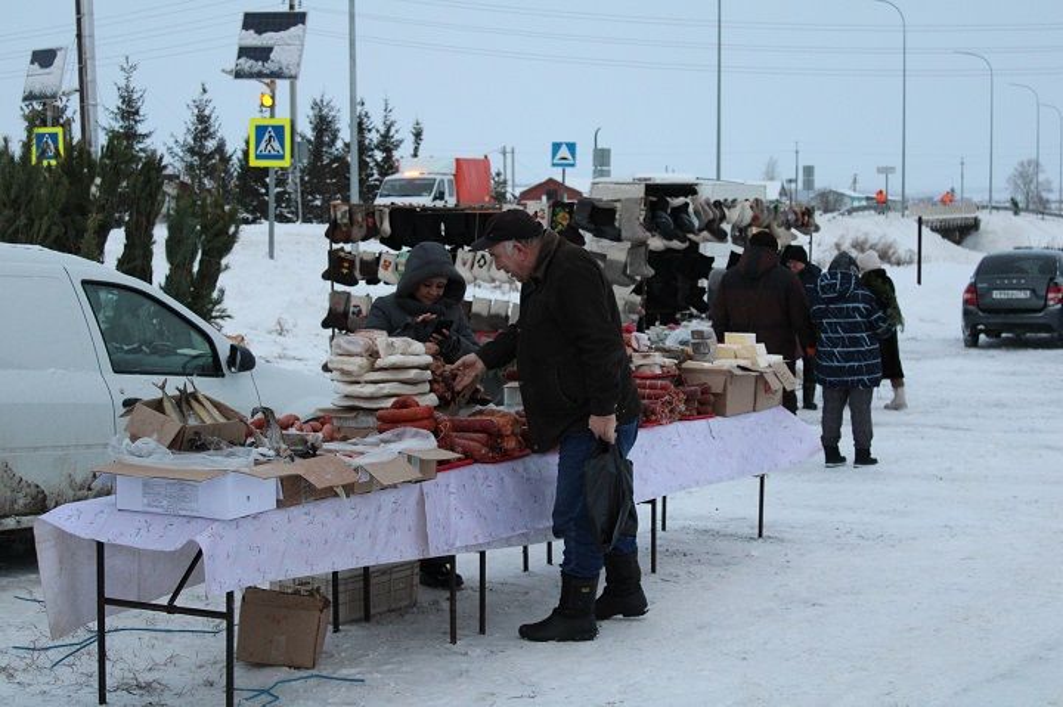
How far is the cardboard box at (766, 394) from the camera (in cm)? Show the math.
Edge pixels: (762, 373), (762, 410)
Actual size ≈ 22.6 cm
Apparent size = 410 − 373 = 37 px
Focal length ≈ 1570 px
Distance = focal length × actual size ÷ apparent size = 1570 × 22.6 ÷ 37 = 959.0 cm
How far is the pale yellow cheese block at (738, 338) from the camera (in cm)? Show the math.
Edge pixels: (724, 338), (756, 339)
Actual size ≈ 20.2 cm
Apparent size = √((756 − 724)² + (339 − 338)²) = 32 px
Distance = focal length × actual size ÷ apparent size = 1570 × 20.2 ÷ 32 = 991.1 cm
